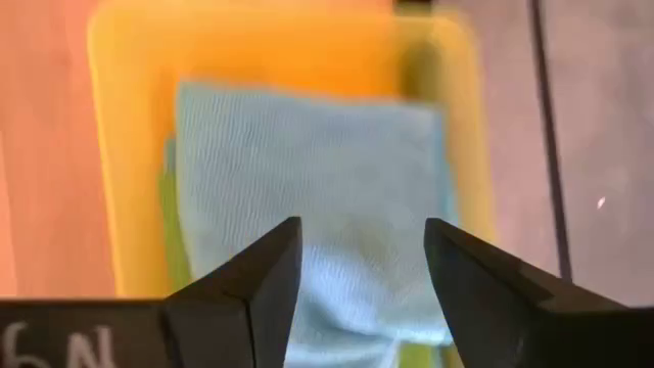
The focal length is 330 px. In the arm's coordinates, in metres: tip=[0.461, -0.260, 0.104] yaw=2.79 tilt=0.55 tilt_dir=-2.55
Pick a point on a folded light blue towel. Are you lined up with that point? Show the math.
Folded light blue towel: at (327, 184)
Where the gripper would land: (317, 233)
Offset right in the picture ≈ 0.007 m
Offset up in the picture ≈ 0.023 m
Picture right, in the arm's axes = (cos(yaw), sin(yaw)) = (cos(2.79), sin(2.79)) = (-0.939, 0.344)
Picture up, in the arm's axes = (-sin(yaw), cos(yaw)) = (-0.344, -0.939)
Move = offset right · picture right + offset up · picture up = 0.007 · (-0.939, 0.344) + 0.023 · (-0.344, -0.939) = (-0.014, -0.019) m
Target = tip + move = (0.461, -0.260) + (-0.014, -0.019) = (0.447, -0.279) m
Distance to move = √((-0.014)² + (-0.019)²) = 0.024 m
Lined up (within 0.02 m)? 0.024 ≥ 0.02, so no
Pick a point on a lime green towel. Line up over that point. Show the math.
Lime green towel: at (170, 230)
Where the gripper would land: (317, 233)
Offset right in the picture ≈ -0.067 m
Offset up in the picture ≈ -0.001 m
Picture right, in the arm's axes = (cos(yaw), sin(yaw)) = (cos(2.79), sin(2.79)) = (-0.939, 0.344)
Picture up, in the arm's axes = (-sin(yaw), cos(yaw)) = (-0.344, -0.939)
Move = offset right · picture right + offset up · picture up = -0.067 · (-0.939, 0.344) + (-0.001) · (-0.344, -0.939) = (0.063, -0.022) m
Target = tip + move = (0.461, -0.260) + (0.063, -0.022) = (0.524, -0.282) m
Distance to move = √(0.063² + (-0.022)²) = 0.067 m
Already lined up (within 0.02 m)? 0.067 ≥ 0.02, so no
